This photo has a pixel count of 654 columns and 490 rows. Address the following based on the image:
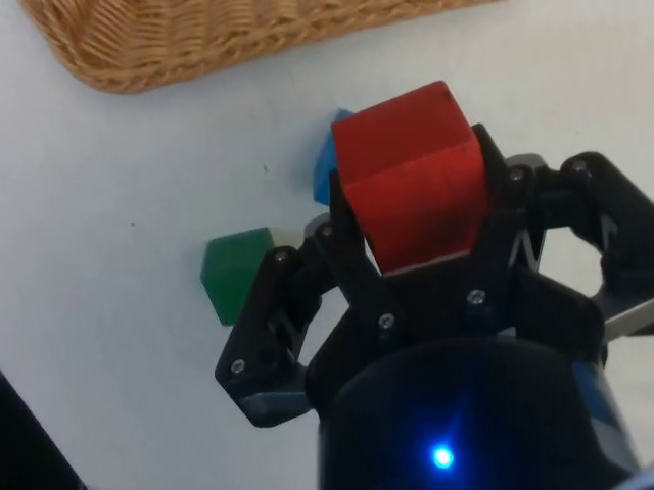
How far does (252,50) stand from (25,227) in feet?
0.81

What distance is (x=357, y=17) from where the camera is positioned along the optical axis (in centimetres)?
33.4

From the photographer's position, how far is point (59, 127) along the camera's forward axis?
16.94 inches

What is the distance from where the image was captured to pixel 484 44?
0.40 m

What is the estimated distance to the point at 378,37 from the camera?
39.9 centimetres

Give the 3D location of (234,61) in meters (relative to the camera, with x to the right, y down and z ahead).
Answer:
(-0.052, -0.108, 0.346)

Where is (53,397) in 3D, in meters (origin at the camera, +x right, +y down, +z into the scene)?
(-0.255, 0.131, 0.580)

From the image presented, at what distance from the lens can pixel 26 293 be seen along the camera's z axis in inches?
20.12

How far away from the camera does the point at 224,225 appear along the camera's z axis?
47.7 centimetres

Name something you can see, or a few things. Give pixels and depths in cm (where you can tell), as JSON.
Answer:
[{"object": "red block", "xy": [409, 179]}, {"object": "blue block", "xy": [325, 164]}, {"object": "green block", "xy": [236, 270], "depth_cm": 44.3}]

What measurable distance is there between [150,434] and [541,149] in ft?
1.46

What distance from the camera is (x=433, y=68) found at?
411 millimetres

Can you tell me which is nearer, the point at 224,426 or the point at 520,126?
the point at 520,126

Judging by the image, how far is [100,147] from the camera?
17.28 inches

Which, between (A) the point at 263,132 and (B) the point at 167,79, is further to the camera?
(A) the point at 263,132

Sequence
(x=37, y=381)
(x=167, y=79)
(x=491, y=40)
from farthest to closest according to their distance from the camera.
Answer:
(x=37, y=381)
(x=491, y=40)
(x=167, y=79)

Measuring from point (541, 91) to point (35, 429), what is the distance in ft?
1.77

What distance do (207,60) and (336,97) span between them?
10.4cm
